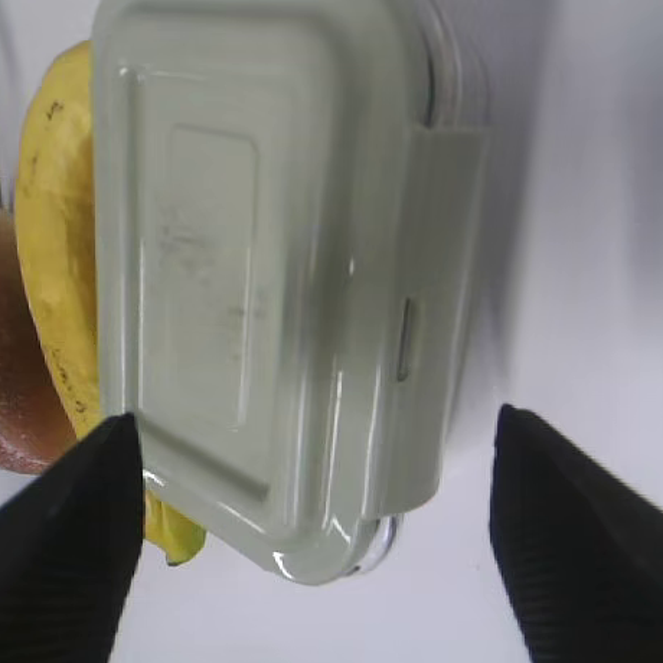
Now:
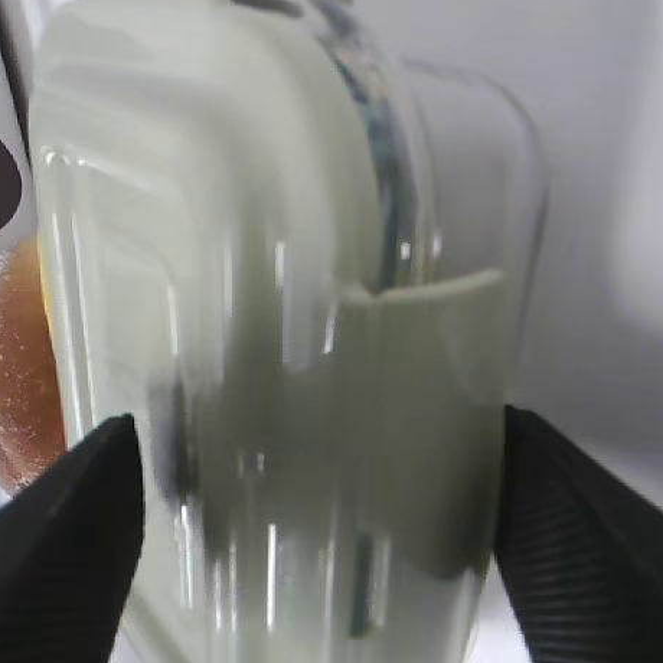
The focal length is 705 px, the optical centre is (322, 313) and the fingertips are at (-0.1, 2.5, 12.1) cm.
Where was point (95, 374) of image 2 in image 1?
[148, 255]
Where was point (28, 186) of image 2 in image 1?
out of view
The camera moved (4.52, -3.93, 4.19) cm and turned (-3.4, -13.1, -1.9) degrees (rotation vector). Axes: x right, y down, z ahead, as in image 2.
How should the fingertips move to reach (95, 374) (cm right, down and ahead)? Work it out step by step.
In image 1: (148, 255)
Lens distortion: small
With the camera's turn undone = (148, 255) rotated by (3.4, 13.1, 1.9) degrees = (315, 212)
Parallax in x = 315 − 95 = 220 px
Pixels from centre = 315 − 322 = -7 px
Depth = (focal length × move right − pixels from centre × move ahead) ÷ parallax = (705 × 4.52 − (-7) × 4.19) ÷ 220 = (3186.6 − (-29.33)) ÷ 220 = 3215.93 ÷ 220 = 14.6 cm
Right of the camera = (x − centre x) × depth ÷ focal length = (95 − 322) × 14.6 ÷ 705 = -4.7 cm
Down from the camera = (y − centre y) × depth ÷ focal length = (374 − 313) × 14.6 ÷ 705 = 1.3 cm
Offset = (right, down, depth) − fingertips = (-4.7, 1.3, 14.6) − (-0.1, 2.5, 12.1) = (-4.6, -1.2, 2.5) cm
Would the fingertips close on that exact spot? no
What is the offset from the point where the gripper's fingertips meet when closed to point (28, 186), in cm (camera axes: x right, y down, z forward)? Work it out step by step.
In image 1: out of view, so can't triangulate
Estimated depth ≈ 32.6 cm
Right of the camera = (x − centre x) × depth ÷ focal length = (28 − 322) × 32.6 ÷ 705 = -13.6 cm
Down from the camera = (y − centre y) × depth ÷ focal length = (186 − 313) × 32.6 ÷ 705 = -5.9 cm
Offset = (right, down, depth) − fingertips = (-13.6, -5.9, 32.6) − (-0.1, 2.5, 12.1) = (-13.5, -8.4, 20.5) cm
Would the fingertips close on that exact spot? no
